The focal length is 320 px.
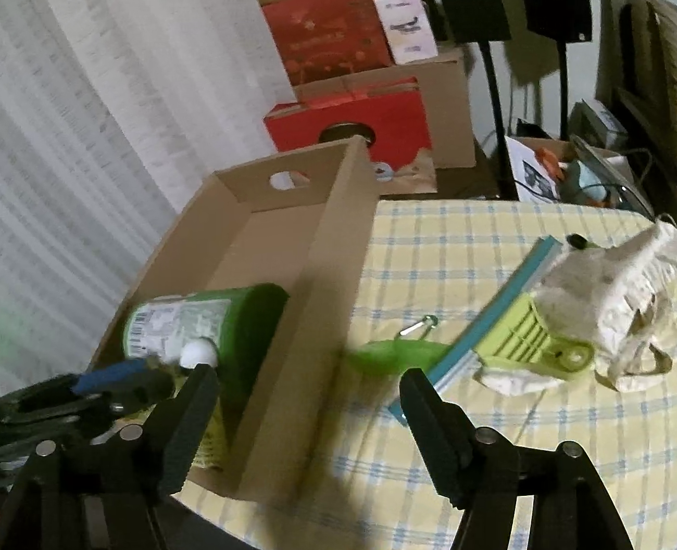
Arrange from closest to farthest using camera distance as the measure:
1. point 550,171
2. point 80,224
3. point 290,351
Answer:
point 290,351 < point 80,224 < point 550,171

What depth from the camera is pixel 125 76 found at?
12.48 inches

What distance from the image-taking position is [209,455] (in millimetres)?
155

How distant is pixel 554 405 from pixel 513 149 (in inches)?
21.54

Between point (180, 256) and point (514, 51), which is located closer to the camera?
point (180, 256)

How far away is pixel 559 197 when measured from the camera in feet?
1.724

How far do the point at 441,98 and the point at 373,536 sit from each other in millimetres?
667

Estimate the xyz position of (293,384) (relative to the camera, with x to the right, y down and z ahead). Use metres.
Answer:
(-0.029, 0.074, 0.204)

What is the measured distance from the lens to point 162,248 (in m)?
0.335

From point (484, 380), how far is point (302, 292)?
0.506ft

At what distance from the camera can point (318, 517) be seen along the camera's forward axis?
0.627ft

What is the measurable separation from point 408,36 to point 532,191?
0.370 m

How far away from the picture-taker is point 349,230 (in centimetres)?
29.8

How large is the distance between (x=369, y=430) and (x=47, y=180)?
1.497 feet

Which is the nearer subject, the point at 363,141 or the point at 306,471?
the point at 306,471

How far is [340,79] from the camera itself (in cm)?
54.2

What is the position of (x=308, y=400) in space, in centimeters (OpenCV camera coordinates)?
(-2.1, 9.4, 22.3)

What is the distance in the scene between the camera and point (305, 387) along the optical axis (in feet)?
0.720

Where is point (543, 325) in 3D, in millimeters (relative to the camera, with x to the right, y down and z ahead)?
(171, 40, 221)

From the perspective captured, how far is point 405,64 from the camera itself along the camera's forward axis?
19.73 inches

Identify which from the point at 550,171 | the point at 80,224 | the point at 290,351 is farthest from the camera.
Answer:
the point at 550,171

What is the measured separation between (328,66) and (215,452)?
64.0cm

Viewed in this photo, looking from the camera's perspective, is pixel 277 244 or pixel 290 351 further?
pixel 277 244
